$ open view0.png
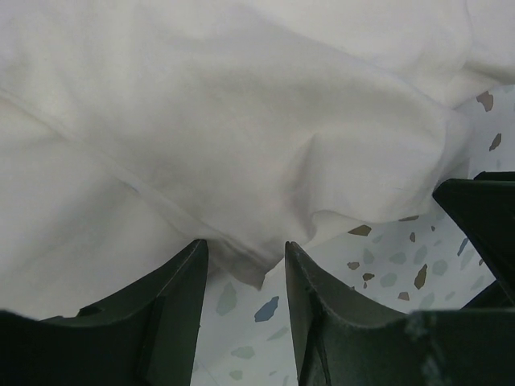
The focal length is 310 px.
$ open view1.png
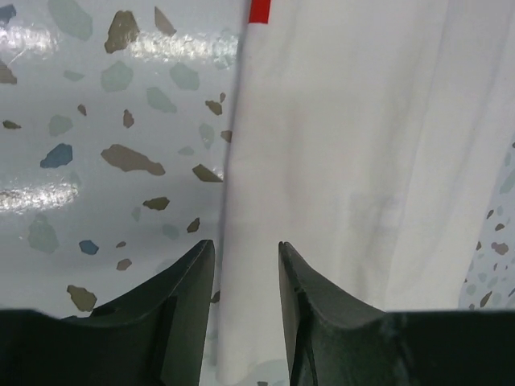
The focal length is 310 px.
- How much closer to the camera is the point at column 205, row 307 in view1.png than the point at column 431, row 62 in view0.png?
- 1.9in
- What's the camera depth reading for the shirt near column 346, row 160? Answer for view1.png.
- 8.2in
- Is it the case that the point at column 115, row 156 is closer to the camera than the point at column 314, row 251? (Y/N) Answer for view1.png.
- Y
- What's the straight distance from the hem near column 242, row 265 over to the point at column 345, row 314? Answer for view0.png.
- 3.9in
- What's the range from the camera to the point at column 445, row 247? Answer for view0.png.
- 9.5in
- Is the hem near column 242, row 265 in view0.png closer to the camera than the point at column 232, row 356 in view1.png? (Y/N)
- Y
